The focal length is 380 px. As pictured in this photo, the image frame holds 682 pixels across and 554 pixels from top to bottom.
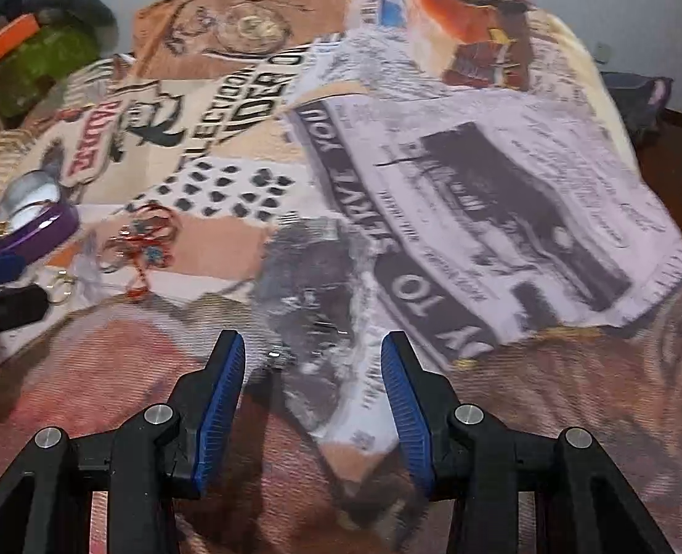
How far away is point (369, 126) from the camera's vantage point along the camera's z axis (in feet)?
0.81

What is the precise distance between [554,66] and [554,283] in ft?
1.42

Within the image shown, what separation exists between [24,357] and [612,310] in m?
0.30

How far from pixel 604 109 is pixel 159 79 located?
2.141 ft

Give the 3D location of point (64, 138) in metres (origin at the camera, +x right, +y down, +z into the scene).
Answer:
(-0.308, -0.151, 0.322)

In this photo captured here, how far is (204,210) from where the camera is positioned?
0.657ft

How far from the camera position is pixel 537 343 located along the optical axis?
141 mm

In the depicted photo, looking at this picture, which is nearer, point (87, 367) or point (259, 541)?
point (259, 541)

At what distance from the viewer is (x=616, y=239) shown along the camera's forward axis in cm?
18.8

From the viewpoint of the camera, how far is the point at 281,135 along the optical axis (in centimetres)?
22.8

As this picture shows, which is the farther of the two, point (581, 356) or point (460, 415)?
point (581, 356)

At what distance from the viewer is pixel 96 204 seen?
10.98 inches

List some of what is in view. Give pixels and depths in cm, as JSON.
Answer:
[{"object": "bedspread", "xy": [475, 211], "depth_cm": 21.1}, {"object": "tin", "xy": [31, 224], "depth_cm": 22.4}, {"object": "jewelry", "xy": [145, 236], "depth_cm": 19.0}]

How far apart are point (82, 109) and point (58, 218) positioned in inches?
8.23

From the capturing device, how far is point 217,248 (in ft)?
0.59

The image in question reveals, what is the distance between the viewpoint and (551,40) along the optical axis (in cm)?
43.8

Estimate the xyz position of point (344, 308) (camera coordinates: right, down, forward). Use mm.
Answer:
(1, 13, 163)

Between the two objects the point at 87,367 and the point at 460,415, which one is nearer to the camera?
the point at 460,415
